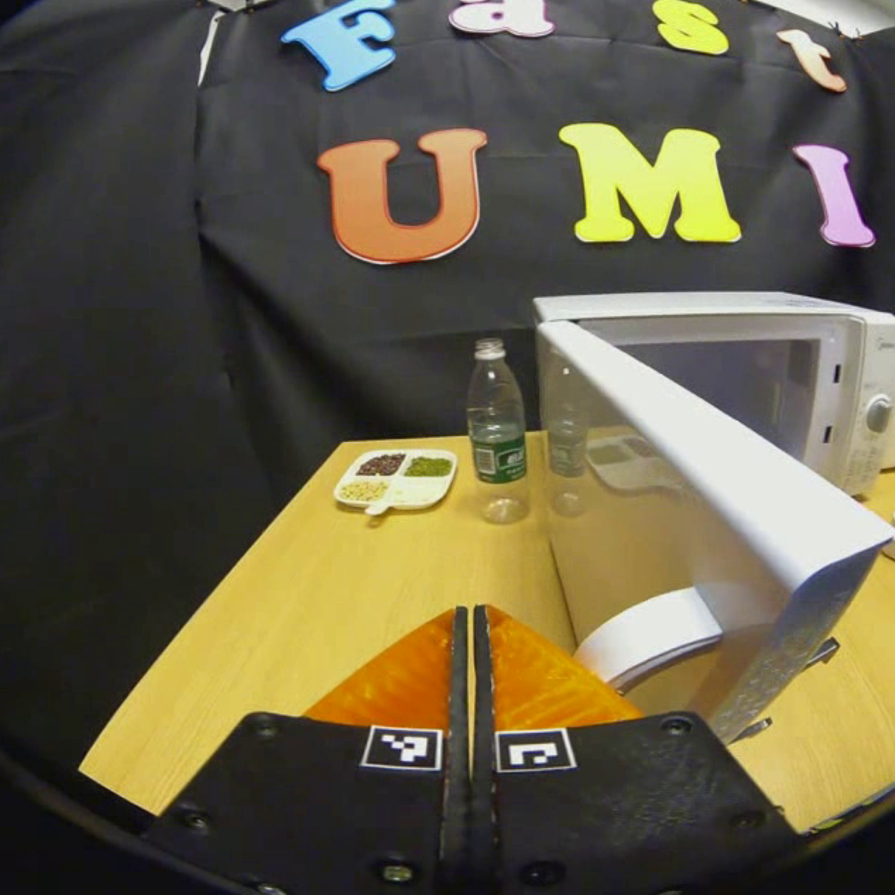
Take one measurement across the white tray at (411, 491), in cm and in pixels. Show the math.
Physical span ≈ 15.4 cm
Opposite edges: (336, 483), (451, 478)
Span in the image = √((451 − 336)² + (483 − 478)²) = 115 px
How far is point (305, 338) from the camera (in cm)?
74.6
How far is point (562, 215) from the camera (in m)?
0.741
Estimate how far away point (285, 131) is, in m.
0.634
